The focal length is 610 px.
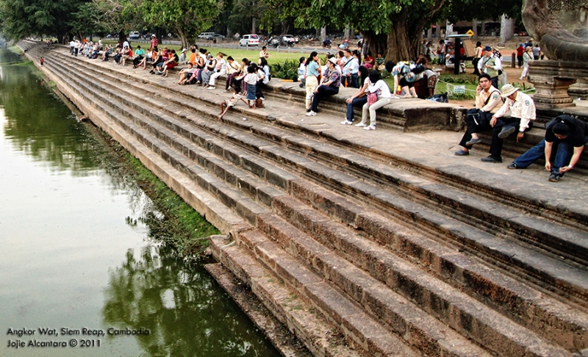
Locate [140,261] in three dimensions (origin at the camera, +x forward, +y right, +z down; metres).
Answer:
(7.79, -1.96, 1.06)

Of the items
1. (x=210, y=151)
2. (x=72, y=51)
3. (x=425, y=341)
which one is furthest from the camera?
(x=72, y=51)

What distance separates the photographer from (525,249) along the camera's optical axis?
4691 millimetres

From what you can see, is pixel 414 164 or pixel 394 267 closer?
pixel 394 267

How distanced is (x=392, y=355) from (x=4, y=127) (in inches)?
649

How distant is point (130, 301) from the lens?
662 centimetres

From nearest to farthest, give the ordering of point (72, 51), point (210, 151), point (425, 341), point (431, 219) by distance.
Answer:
point (425, 341), point (431, 219), point (210, 151), point (72, 51)

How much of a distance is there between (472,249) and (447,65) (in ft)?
51.6

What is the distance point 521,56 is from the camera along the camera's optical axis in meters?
19.8

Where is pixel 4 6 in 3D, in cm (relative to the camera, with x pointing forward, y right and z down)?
(4291, -2046, -1216)

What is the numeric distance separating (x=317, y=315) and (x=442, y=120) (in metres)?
4.27

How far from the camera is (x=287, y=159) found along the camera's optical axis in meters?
8.12

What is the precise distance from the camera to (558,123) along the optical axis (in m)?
5.57

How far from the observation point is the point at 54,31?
147ft

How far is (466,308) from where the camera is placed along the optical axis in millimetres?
4504

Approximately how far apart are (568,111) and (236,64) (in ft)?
31.4

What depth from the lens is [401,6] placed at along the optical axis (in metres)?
15.3

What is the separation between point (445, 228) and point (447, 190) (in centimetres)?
68

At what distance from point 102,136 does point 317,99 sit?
758 cm

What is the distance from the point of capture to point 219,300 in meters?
6.59

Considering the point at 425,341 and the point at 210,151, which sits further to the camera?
the point at 210,151

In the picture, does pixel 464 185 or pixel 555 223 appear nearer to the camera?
pixel 555 223

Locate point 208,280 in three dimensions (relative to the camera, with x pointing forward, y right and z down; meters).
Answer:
(7.08, -1.00, 1.19)
